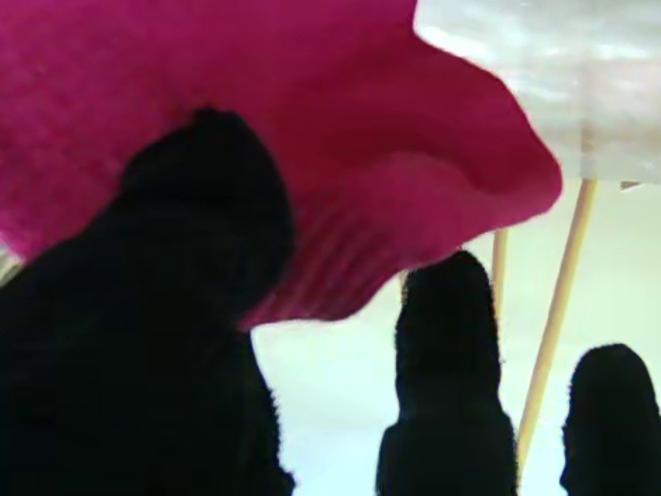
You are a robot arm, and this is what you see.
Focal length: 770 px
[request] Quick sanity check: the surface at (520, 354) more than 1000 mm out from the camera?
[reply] No
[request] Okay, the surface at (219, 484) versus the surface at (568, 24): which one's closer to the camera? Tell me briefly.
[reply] The surface at (219, 484), I think.
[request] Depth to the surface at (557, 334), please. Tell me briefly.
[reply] 550 mm, roughly.
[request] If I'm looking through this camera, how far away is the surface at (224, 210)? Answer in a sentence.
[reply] It's about 90 mm away.
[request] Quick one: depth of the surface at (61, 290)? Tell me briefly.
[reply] Close to 75 mm.
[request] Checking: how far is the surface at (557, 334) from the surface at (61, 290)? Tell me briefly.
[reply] Close to 517 mm.
